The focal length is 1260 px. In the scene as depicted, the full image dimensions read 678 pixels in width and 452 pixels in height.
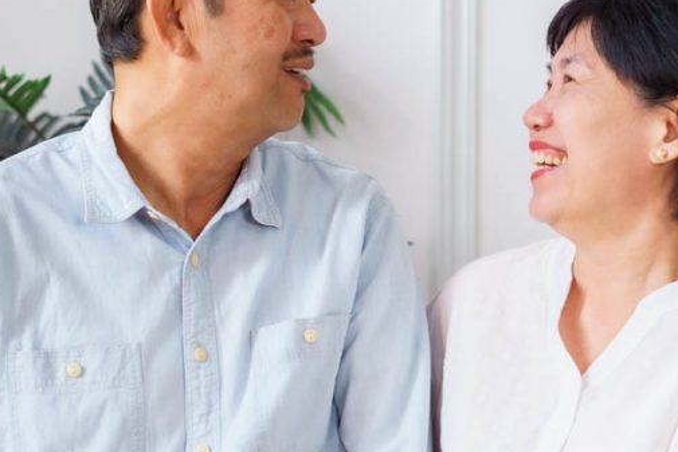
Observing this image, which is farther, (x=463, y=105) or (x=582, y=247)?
(x=463, y=105)

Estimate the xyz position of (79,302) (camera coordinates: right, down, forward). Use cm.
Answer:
(-29, 9, 145)

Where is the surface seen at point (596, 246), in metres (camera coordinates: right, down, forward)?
(0.31, 0.02, 1.52)

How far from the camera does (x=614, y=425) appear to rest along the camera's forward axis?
4.55ft

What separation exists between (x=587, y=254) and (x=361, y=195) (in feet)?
0.96

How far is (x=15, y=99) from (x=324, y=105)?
0.54 m

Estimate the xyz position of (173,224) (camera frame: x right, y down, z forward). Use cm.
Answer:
(-19, 0, 148)

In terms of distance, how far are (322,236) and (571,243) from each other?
32cm

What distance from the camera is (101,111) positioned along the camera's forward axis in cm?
154

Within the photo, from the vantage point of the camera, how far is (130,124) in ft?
4.99

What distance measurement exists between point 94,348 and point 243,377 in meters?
0.17

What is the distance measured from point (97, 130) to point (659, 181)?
67cm

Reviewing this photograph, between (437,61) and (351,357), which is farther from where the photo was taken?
(437,61)

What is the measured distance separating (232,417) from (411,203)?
3.27 feet

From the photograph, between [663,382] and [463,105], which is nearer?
[663,382]

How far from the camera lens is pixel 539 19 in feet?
7.71

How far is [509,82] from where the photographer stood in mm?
2365

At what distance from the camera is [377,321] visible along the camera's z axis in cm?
155

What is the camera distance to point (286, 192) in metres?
1.58

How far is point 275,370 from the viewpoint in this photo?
4.84 ft

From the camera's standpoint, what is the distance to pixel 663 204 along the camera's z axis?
149 cm
